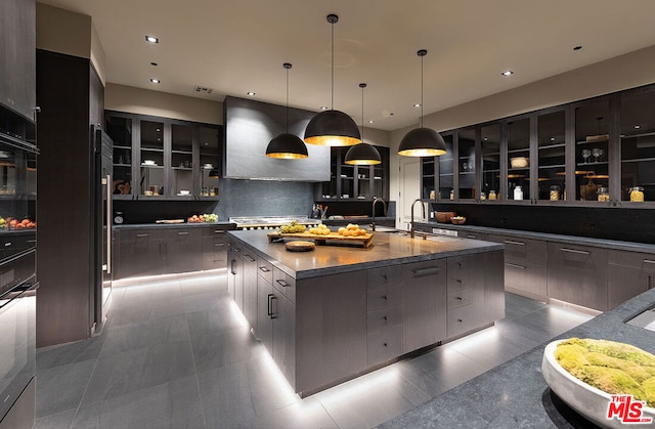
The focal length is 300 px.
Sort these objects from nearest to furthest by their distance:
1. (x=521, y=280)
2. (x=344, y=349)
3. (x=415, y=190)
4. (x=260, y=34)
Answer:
(x=344, y=349) < (x=260, y=34) < (x=521, y=280) < (x=415, y=190)

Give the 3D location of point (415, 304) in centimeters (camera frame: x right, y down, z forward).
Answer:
(70, 72, 244)

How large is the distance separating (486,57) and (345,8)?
201 cm

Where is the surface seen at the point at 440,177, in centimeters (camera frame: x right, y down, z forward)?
(213, -69, 574)

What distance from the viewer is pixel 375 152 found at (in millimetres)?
4125

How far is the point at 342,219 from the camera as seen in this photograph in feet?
21.4

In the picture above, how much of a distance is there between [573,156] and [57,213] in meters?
5.75

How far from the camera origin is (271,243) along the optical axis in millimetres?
2982

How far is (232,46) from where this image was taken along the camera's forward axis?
352 cm

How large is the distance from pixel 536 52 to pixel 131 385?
5.15 metres

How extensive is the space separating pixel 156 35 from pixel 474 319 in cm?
439

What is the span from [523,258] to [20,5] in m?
5.21

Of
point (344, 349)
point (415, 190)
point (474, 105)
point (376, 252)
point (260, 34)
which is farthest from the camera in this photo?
point (415, 190)

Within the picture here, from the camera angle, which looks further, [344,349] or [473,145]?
[473,145]

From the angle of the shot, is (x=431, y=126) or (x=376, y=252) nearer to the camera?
(x=376, y=252)

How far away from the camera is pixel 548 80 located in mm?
4207

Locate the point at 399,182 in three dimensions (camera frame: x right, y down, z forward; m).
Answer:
(1.74, -0.76, 7.34)

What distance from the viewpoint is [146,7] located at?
2834 mm

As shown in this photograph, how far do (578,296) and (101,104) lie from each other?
6148 mm

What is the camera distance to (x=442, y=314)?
2615mm

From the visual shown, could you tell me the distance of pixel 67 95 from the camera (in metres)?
2.82

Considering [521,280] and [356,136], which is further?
[521,280]

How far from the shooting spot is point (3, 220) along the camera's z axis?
4.34 feet
